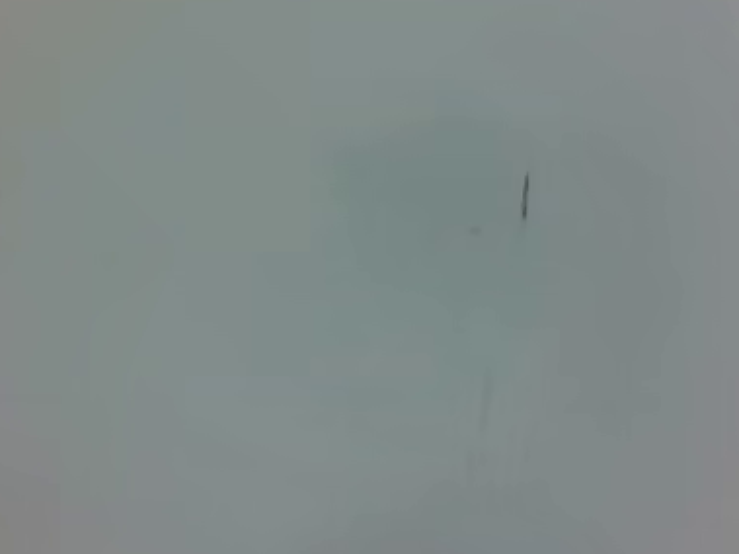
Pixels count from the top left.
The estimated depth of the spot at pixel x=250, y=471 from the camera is 0.38 m.
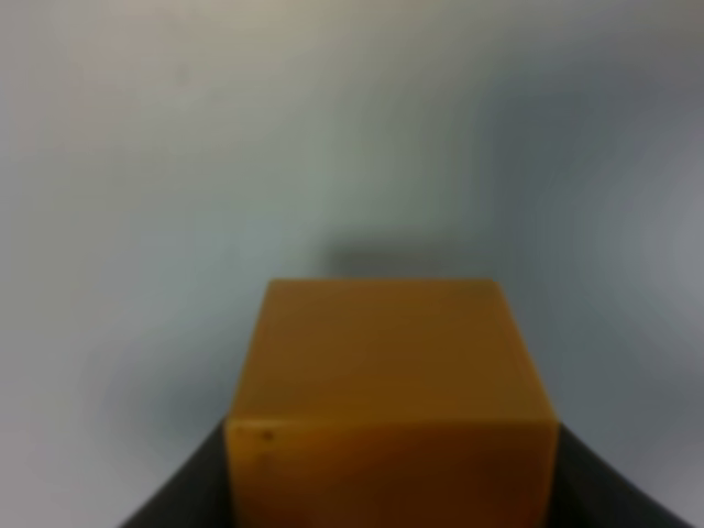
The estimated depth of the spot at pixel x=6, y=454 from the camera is 0.17 m.
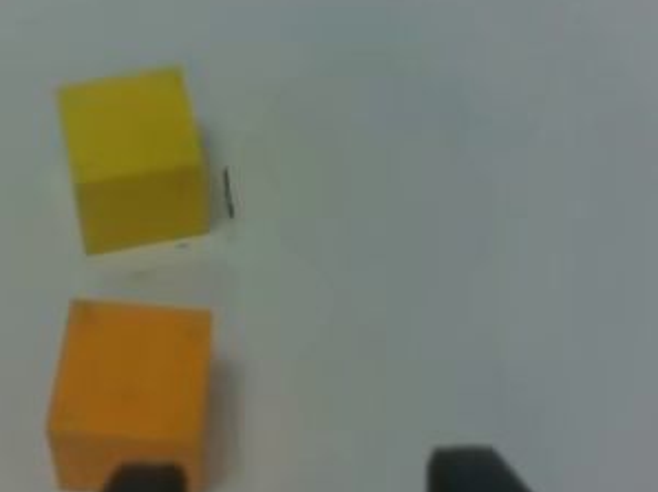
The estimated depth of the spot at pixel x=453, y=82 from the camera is 0.48 m.
